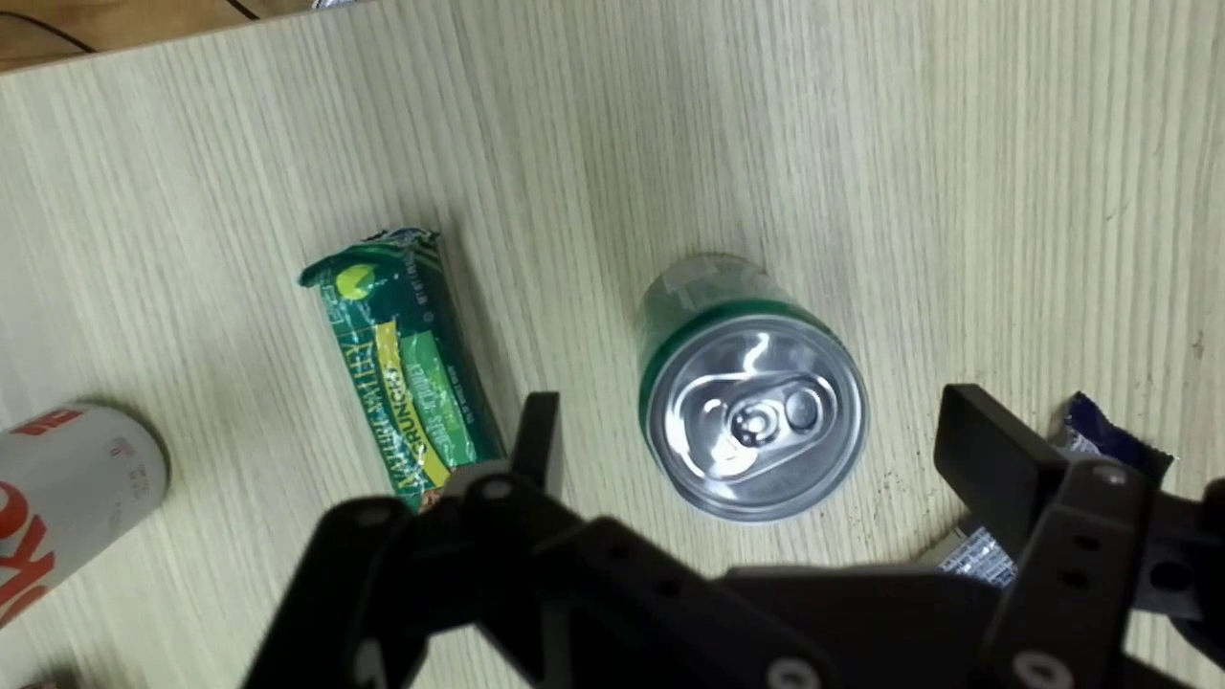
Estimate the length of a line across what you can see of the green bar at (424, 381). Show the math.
Real span ≈ 8.9 cm
Opposite edges: (360, 241), (462, 465)
Span in pixels = √((462 - 360)² + (465 - 241)²) = 246 px
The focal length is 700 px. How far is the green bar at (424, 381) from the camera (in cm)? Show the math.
Depth = focal length · real span / span in pixels = 700 · 8.9 / 246 = 25.3 cm
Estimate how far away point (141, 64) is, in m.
0.250
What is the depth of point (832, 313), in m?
0.265
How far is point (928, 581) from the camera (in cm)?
9.5
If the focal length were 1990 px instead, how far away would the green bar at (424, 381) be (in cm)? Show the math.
Depth = focal length · real span / span in pixels = 1990 · 8.9 / 246 = 72.0 cm
